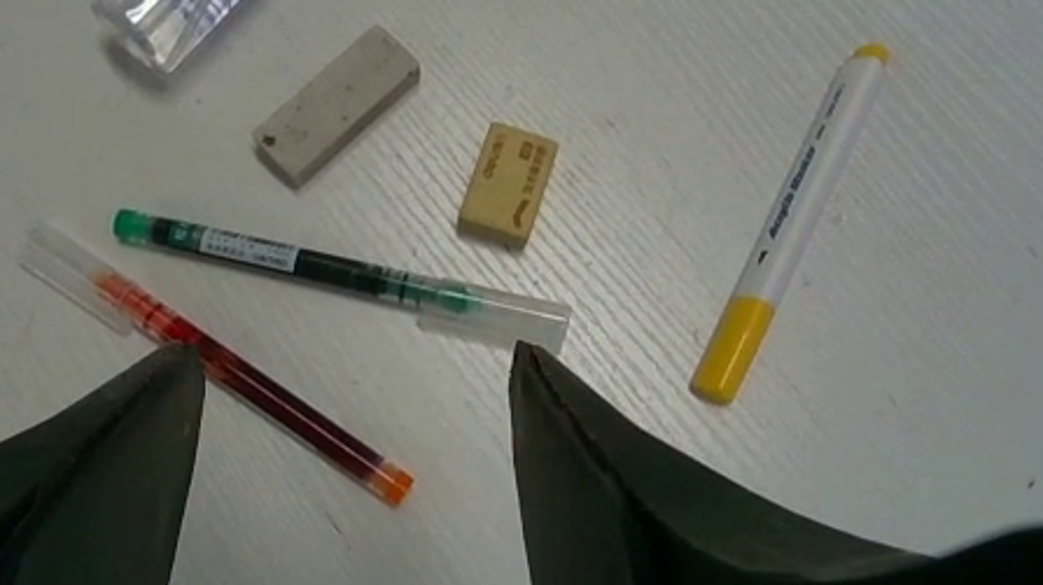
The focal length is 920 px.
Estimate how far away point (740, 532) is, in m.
0.076
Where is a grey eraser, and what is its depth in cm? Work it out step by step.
Pixel: (362, 82)
Edge pixels: (268, 166), (403, 46)
Size in the image = √((403 - 268)² + (166 - 46)²) = 181 px
Actual size ≈ 5.7 cm
Distance from the camera = focal length · actual size / size in the image = 920 · 5.7 / 181 = 29.0 cm
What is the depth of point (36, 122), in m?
0.299
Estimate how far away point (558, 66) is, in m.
0.294
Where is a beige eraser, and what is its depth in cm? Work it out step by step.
Pixel: (502, 199)
Edge pixels: (490, 238), (525, 132)
Size in the image = √((525 - 490)² + (238 - 132)²) = 112 px
Actual size ≈ 3.4 cm
Distance from the camera = focal length · actual size / size in the image = 920 · 3.4 / 112 = 27.9 cm
